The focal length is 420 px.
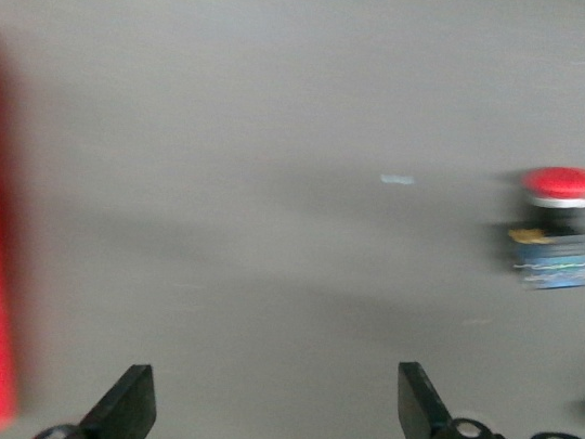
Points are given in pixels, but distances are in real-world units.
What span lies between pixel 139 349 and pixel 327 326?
157 millimetres

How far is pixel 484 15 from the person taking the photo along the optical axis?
252 millimetres

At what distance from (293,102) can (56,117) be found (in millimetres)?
160

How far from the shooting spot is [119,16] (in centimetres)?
26.5

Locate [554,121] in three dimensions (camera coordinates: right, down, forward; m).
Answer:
(0.170, -0.063, 0.268)

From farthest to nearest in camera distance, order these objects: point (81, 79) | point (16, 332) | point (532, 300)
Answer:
1. point (16, 332)
2. point (532, 300)
3. point (81, 79)

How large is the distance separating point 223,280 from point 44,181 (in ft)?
0.476

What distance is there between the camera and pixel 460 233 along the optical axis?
0.974ft

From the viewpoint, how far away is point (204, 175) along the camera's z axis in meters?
0.295

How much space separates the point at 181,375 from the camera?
0.353m

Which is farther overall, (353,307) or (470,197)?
(353,307)

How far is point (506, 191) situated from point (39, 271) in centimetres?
35.1

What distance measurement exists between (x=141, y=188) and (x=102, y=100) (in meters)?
0.062

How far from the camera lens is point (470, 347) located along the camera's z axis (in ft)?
1.072

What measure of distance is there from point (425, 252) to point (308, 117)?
128 mm

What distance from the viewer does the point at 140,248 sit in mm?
316

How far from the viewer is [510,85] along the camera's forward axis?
26.3 centimetres

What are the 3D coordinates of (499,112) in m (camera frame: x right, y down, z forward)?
(0.134, -0.069, 0.269)

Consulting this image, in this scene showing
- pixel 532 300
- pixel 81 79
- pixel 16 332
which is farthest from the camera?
pixel 16 332

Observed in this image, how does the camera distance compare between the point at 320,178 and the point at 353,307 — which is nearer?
the point at 320,178

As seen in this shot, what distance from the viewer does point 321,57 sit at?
0.265 meters

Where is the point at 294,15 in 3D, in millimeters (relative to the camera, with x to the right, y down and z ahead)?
(1, -124, 259)

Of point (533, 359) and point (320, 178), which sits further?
point (533, 359)
